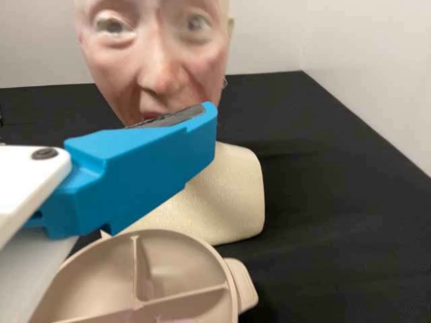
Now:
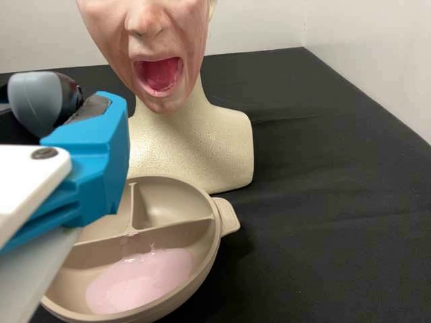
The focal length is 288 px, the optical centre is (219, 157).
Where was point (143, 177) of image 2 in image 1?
[147, 231]
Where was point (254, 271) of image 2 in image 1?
out of view
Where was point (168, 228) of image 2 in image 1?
[177, 299]
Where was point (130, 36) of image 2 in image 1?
[143, 92]
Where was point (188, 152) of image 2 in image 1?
[195, 199]
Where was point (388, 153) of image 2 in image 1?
[403, 198]
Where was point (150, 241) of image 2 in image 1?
[156, 313]
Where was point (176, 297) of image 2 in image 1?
out of view
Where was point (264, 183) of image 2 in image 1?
[276, 232]
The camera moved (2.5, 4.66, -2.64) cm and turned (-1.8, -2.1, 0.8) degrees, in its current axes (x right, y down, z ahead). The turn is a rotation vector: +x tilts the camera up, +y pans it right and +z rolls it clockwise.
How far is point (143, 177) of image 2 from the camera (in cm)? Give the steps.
Match in image 1: (147, 231)
Lens distortion: small
Corrected for the turn = (147, 231) rotated by (1.8, 2.1, -0.8) degrees = (160, 222)
Parallax in y = 222 - 177 = 45 px
Pixels from centre = 222 - 157 = 65 px
Depth = (focal length × move down - pixels from centre × move ahead) / parallax = (288 × 4.66 - 65 × (-2.64)) / 45 = (1342.08 - (-171.6)) / 45 = 1513.68 / 45 = 33.6 cm
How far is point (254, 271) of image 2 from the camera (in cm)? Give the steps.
Match in image 1: out of view, so can't triangulate
Depth by eye ≈ 28.5 cm
